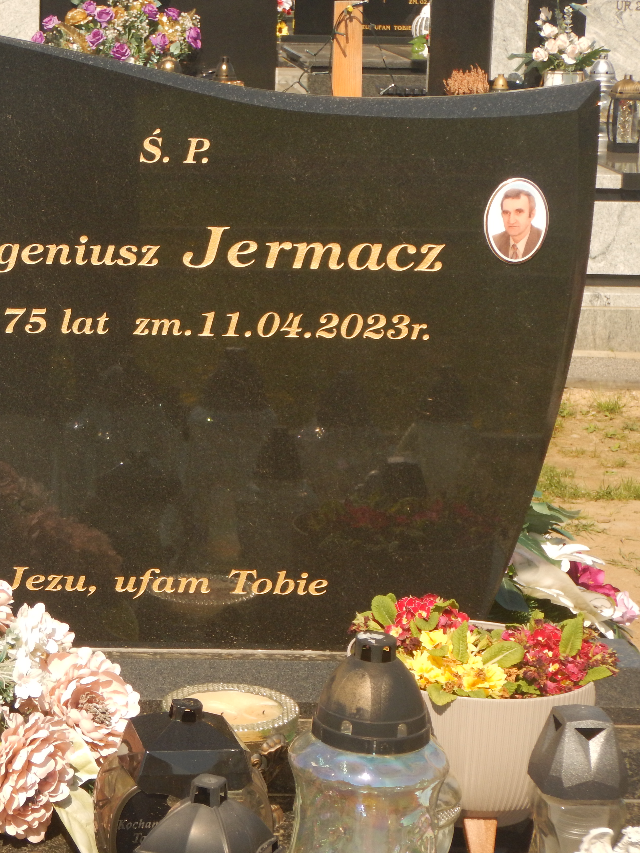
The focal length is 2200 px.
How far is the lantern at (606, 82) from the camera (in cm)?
720.0
